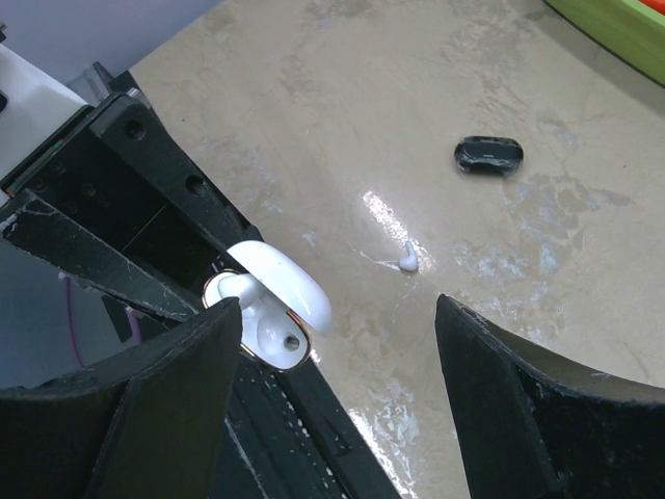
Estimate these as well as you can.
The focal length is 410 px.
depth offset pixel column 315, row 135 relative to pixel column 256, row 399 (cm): 8.6
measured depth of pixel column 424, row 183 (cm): 43.6
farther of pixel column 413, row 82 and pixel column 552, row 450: pixel column 413, row 82
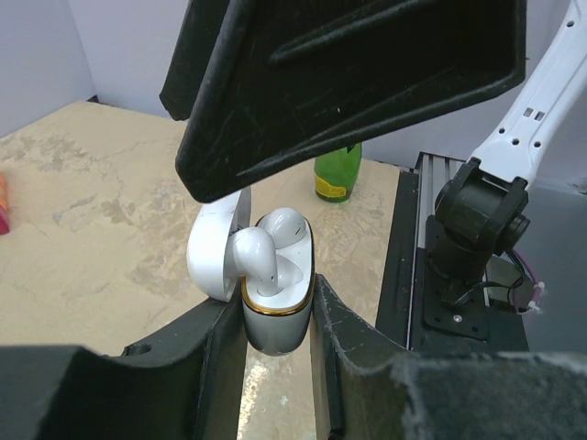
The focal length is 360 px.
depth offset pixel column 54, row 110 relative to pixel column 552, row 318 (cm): 31.4
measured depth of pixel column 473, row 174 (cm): 36.3
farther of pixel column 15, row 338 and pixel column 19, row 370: pixel column 15, row 338
